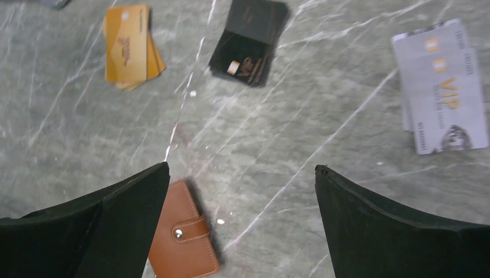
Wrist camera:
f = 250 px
Seen from the camera, which direction should I sweep my arm to get from the orange-tan credit card at (126, 18) over to the black card at (242, 57): right or left?
Answer:
right
If this photo were flipped horizontally, left to right, would the black card at (242, 57) be on the left or right side of the orange-tan credit card at (126, 18)?
Answer:
left
